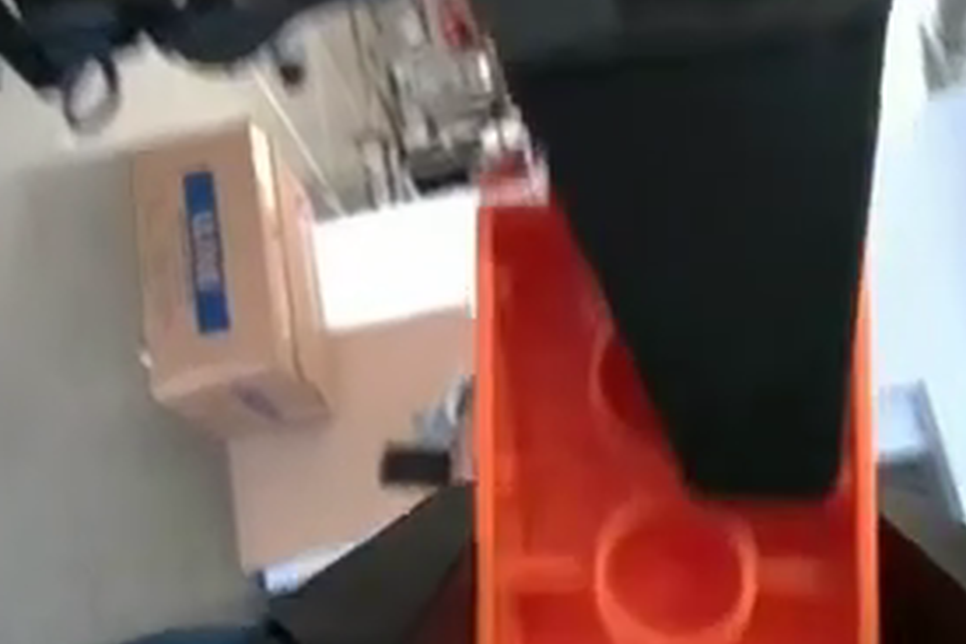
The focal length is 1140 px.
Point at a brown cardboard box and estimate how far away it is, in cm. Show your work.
Pixel: (222, 211)
Endpoints: (208, 133), (246, 432)
Apparent size = sqrt((246 - 208)**2 + (432 - 133)**2) = 301 px
True size ~ 87.7 cm
Depth = focal length * true size / apparent size = 1140 * 87.7 / 301 = 332.2 cm
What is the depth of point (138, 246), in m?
3.168
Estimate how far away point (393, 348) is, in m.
3.675
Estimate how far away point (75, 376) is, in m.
2.618
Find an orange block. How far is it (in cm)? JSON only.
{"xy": [673, 610], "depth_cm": 9.4}
